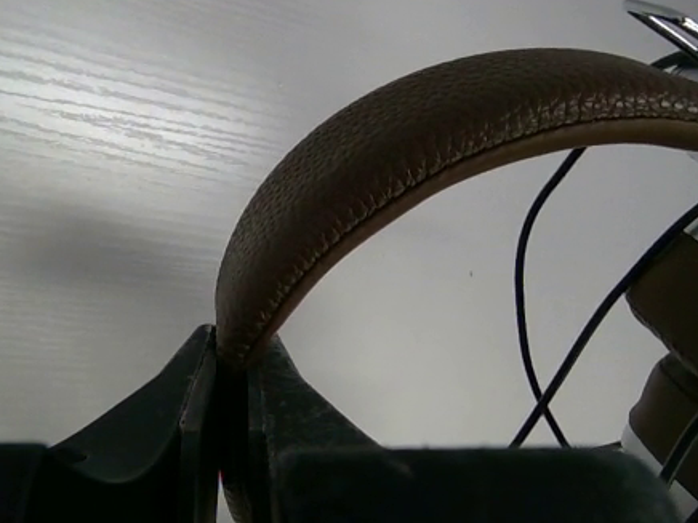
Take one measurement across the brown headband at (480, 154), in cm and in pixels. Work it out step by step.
Actual span: about 8.7 cm
Edge pixels: (221, 265), (669, 75)
Span in the image = sqrt((669 - 221)^2 + (265 - 75)^2) = 487 px
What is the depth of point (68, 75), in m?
0.238
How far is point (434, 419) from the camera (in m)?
0.366
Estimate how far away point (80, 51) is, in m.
0.240
